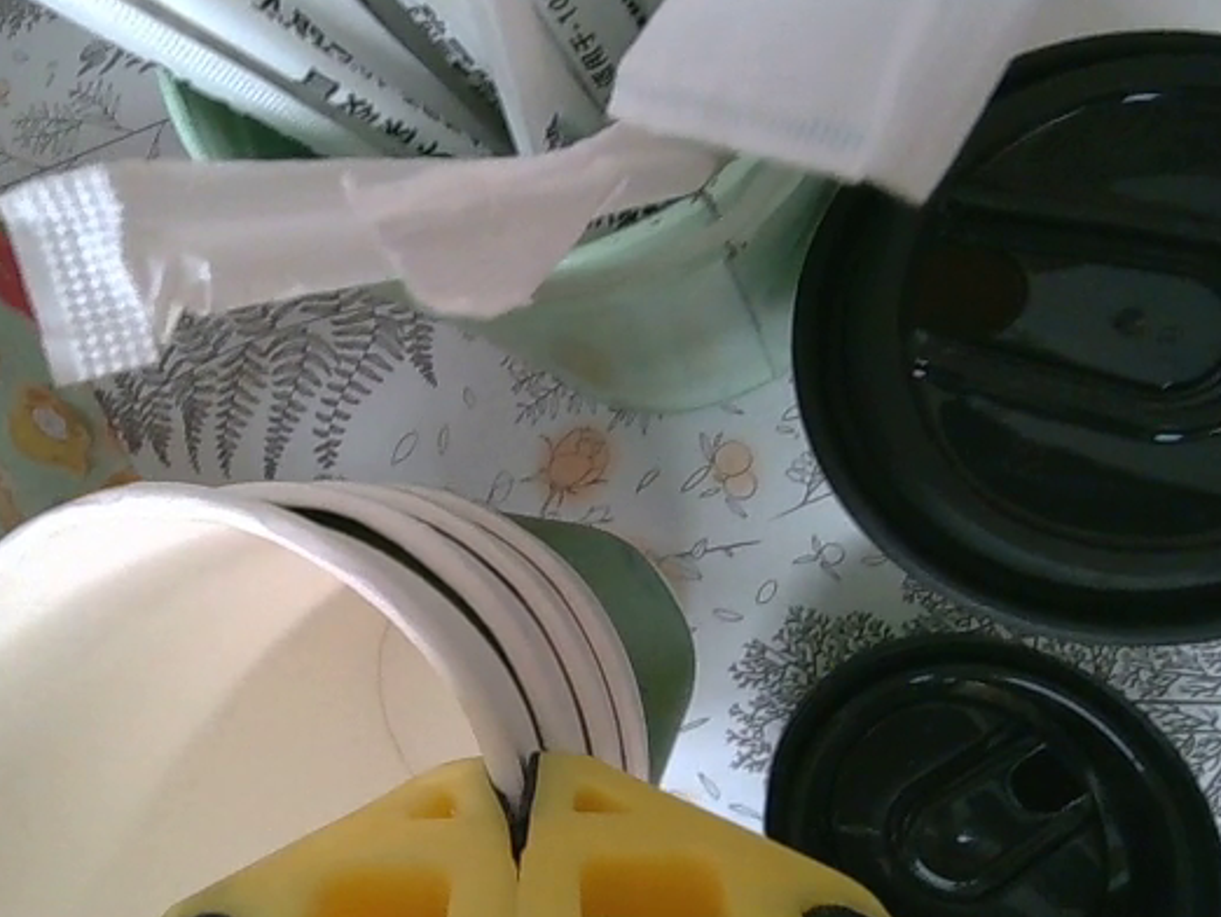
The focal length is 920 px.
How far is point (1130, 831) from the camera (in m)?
0.196
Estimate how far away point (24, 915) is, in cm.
12.6
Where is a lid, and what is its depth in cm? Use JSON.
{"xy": [1021, 349], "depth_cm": 12.6}
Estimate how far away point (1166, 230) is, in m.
0.119
